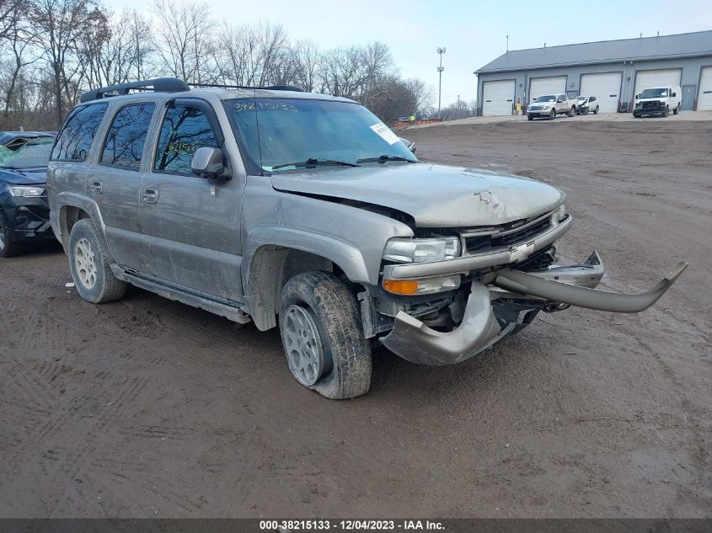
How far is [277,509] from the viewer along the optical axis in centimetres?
286

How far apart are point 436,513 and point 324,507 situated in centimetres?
55

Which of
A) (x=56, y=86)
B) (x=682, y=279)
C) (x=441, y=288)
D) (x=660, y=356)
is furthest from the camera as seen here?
(x=56, y=86)

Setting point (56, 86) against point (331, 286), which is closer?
point (331, 286)

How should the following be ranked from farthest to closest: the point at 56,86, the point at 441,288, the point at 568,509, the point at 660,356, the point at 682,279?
the point at 56,86, the point at 682,279, the point at 660,356, the point at 441,288, the point at 568,509

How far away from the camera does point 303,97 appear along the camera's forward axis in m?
4.82

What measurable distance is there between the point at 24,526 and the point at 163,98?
11.4 ft

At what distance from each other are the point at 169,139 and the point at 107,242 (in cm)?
141

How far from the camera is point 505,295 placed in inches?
144

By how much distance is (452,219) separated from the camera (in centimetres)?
327

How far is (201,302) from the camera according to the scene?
464 cm

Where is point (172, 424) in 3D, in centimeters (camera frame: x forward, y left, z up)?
(368, 118, -101)

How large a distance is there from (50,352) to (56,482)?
2.10 metres

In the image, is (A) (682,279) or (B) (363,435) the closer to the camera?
(B) (363,435)

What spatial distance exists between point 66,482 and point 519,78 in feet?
175

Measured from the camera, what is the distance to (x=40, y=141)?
998 centimetres

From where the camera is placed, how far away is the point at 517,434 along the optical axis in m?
3.45

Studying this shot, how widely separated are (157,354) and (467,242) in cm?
283

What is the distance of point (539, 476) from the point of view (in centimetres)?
306

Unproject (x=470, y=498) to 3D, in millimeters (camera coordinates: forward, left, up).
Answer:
(2906, -579, -1171)

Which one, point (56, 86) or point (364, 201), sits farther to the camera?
point (56, 86)

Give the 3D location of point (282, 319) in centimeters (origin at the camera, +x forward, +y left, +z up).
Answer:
(407, 52, -38)

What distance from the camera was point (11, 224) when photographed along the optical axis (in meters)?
8.32
